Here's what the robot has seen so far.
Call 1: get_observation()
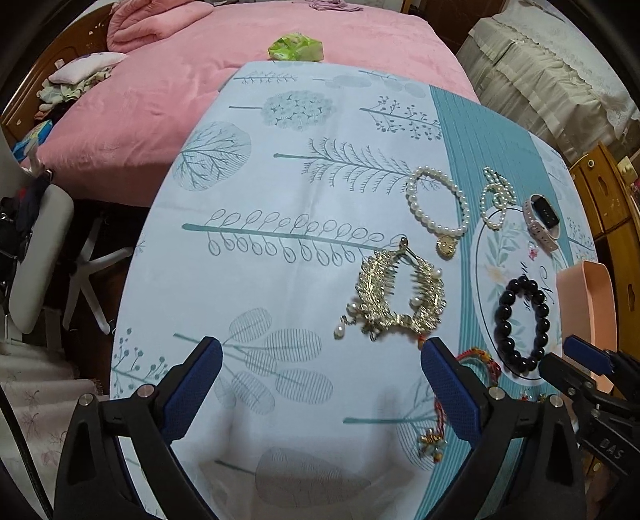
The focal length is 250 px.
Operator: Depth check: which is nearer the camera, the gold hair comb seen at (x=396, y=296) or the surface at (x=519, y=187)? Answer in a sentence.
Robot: For the gold hair comb seen at (x=396, y=296) versus the surface at (x=519, y=187), closer to the camera is the gold hair comb seen at (x=396, y=296).
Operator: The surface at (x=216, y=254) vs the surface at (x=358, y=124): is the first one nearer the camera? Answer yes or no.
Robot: yes
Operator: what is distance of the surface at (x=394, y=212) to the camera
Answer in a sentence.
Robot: In this image, the depth of the surface at (x=394, y=212) is roughly 20.3 centimeters.
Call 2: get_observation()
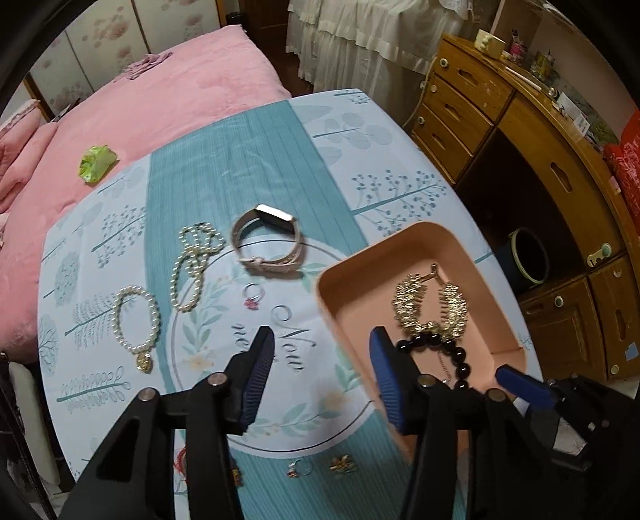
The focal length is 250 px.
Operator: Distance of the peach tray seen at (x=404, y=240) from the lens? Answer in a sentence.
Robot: The peach tray seen at (x=404, y=240) has a depth from the camera of 20.2 centimeters.
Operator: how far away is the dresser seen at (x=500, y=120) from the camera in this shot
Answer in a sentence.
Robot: The dresser seen at (x=500, y=120) sits 47.4 centimeters from the camera.
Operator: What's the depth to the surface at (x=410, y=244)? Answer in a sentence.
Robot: The image puts the surface at (x=410, y=244) at a depth of 21.3 centimeters.
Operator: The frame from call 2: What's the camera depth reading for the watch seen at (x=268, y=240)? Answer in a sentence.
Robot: In camera coordinates, the watch seen at (x=268, y=240) has a depth of 23.5 centimeters.
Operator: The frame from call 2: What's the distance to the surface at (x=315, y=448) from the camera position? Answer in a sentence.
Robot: Measured from the camera, the surface at (x=315, y=448) is 16.9 centimeters away.
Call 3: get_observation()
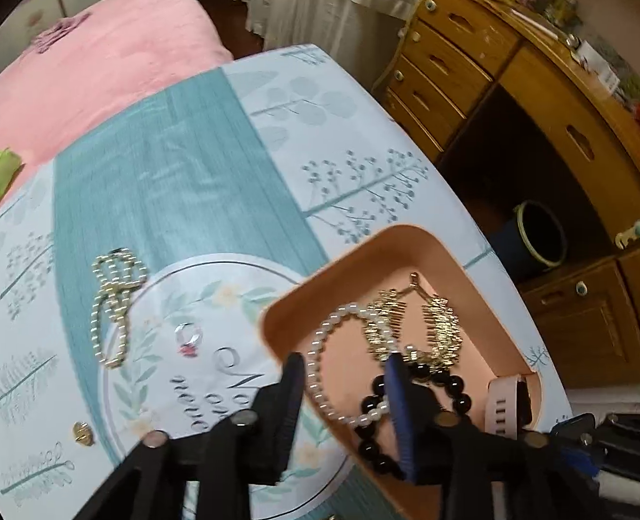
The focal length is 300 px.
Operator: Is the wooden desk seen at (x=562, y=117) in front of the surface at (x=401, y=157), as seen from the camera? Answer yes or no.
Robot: no
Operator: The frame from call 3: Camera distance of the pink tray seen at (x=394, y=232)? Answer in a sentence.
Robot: From the lens, the pink tray seen at (x=394, y=232) is about 19.4 centimeters away.
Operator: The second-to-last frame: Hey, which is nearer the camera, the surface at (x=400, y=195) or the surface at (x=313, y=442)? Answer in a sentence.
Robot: Of the two, the surface at (x=400, y=195) and the surface at (x=313, y=442), the one nearest the camera is the surface at (x=313, y=442).
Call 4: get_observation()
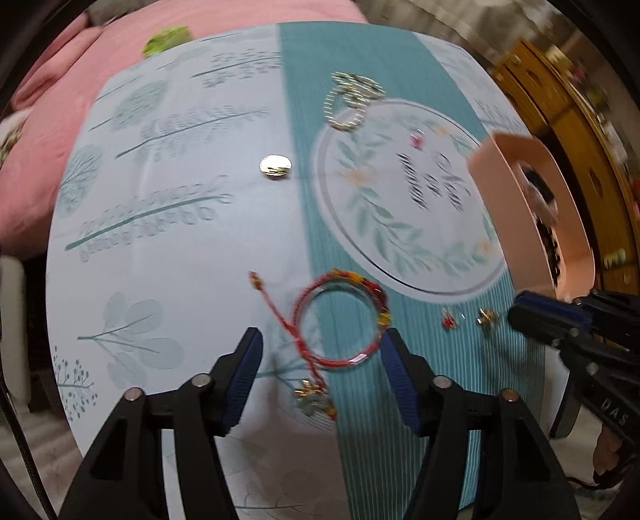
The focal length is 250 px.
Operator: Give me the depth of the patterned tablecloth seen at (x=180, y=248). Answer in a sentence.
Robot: The distance between the camera and the patterned tablecloth seen at (x=180, y=248) comes out to 15.9 centimeters.
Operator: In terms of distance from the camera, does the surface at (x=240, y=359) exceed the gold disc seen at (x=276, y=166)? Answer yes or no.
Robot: no
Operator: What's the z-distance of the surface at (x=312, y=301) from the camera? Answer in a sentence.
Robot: The distance between the lens and the surface at (x=312, y=301) is 16.0 centimeters.
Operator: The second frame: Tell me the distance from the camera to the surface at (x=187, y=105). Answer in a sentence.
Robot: The surface at (x=187, y=105) appears at a camera distance of 52.9 centimeters.
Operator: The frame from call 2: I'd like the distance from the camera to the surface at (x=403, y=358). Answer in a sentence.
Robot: The z-distance from the camera to the surface at (x=403, y=358) is 9.2 centimeters.
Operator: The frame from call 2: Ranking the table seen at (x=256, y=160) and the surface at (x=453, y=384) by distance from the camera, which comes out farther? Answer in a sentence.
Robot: As for the table seen at (x=256, y=160) and the surface at (x=453, y=384), the farther away is the table seen at (x=256, y=160).
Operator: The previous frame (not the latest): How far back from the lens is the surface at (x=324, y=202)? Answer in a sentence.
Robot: In camera coordinates, the surface at (x=324, y=202) has a depth of 24.2 centimeters.
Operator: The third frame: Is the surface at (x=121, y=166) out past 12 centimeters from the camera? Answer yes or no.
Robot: yes
